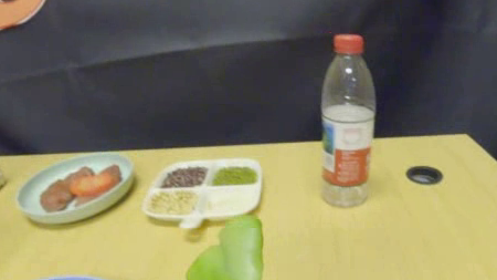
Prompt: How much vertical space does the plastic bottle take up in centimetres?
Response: 22.9 centimetres.

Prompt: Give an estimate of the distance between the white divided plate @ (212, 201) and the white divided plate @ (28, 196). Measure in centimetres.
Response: 32.8 centimetres.

